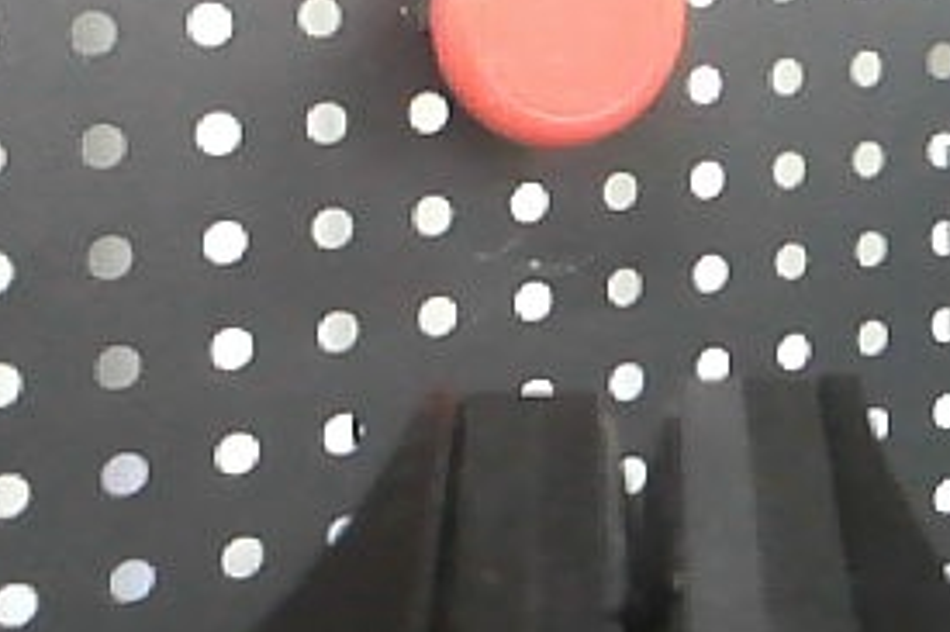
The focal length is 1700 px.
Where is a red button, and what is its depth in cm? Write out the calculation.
Pixel: (554, 12)
Endpoints: (433, 13), (685, 13)
Span in the image = 685 - 433 = 252 px
True span ≈ 3.9 cm
Distance from the camera = focal length * true span / span in the image = 1700 * 3.9 / 252 = 26.3 cm
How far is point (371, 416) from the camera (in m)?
0.264
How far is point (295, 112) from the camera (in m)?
0.254
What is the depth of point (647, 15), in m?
0.254
